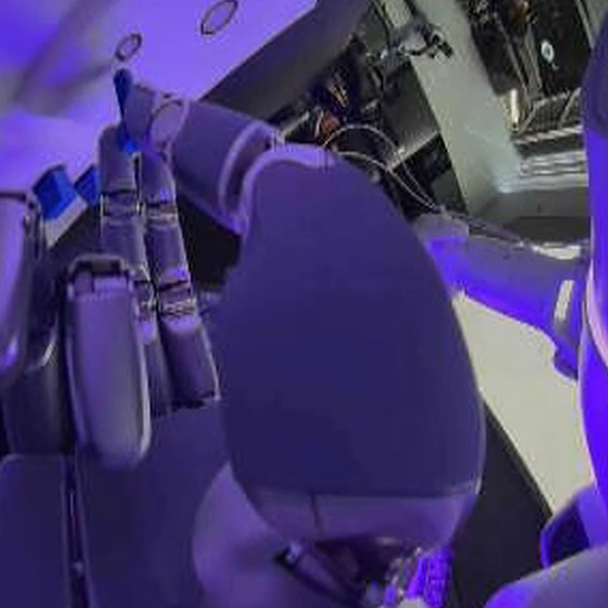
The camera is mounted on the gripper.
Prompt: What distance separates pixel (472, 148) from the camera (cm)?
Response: About 279.3 centimetres.

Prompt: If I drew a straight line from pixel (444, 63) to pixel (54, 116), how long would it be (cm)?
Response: Just about 338.5 centimetres.

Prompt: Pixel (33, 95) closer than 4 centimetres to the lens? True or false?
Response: false

